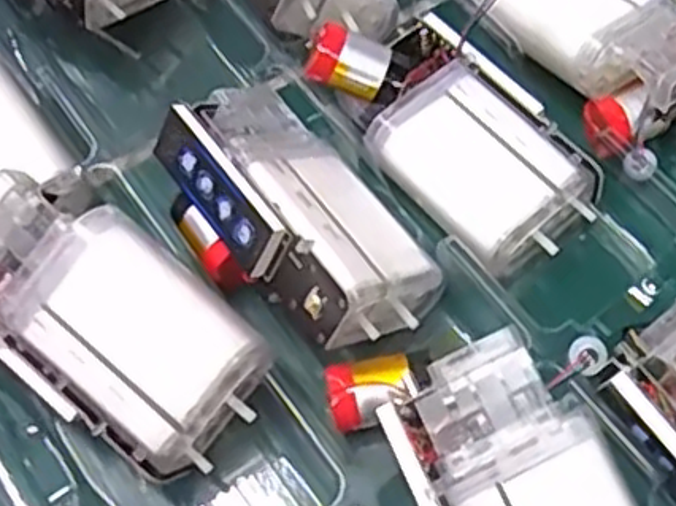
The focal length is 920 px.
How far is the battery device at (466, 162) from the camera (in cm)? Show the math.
Edge pixels: (402, 33), (595, 218)
True span ≈ 7.5 cm
Span in the image = sqrt((595 - 402)^2 + (218 - 33)^2) = 267 px
Distance = focal length * true span / span in the image = 920 * 7.5 / 267 = 25.8 cm
